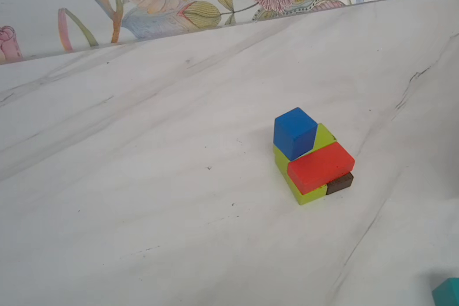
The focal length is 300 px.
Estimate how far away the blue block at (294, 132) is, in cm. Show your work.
True size ~ 4.1 cm
Opposite edges: (278, 149), (310, 117)
Apparent size = sqrt((310 - 278)**2 + (149 - 117)**2) = 45 px
Distance from the camera = focal length * true size / apparent size = 300 * 4.1 / 45 = 27.3 cm
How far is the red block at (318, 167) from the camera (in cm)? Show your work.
True size ~ 6.3 cm
Opposite edges: (292, 181), (348, 153)
Apparent size = sqrt((348 - 292)**2 + (181 - 153)**2) = 63 px
Distance from the camera = focal length * true size / apparent size = 300 * 6.3 / 63 = 30.0 cm
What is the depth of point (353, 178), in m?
0.298
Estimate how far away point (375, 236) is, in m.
0.276
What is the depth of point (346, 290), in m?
0.246
